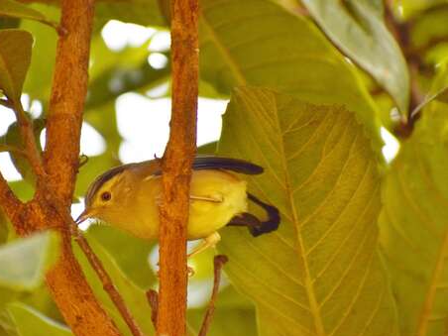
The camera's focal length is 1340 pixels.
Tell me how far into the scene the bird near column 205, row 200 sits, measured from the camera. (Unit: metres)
0.624 m
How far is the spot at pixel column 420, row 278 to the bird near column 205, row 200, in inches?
4.3 in
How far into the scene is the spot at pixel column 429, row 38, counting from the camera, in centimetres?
79.4 cm
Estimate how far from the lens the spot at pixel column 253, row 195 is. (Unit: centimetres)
61.1 cm
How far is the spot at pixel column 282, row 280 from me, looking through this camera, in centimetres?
59.9 cm
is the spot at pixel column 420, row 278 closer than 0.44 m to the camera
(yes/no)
no
